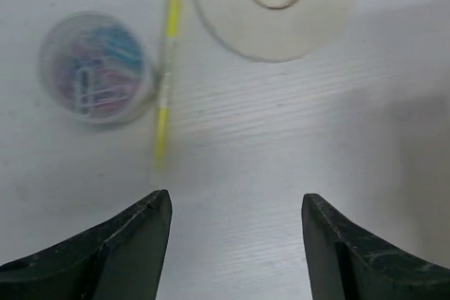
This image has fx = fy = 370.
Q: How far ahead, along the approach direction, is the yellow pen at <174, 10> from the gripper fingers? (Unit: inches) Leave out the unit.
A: 6.4
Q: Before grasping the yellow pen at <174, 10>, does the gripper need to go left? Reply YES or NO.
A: YES
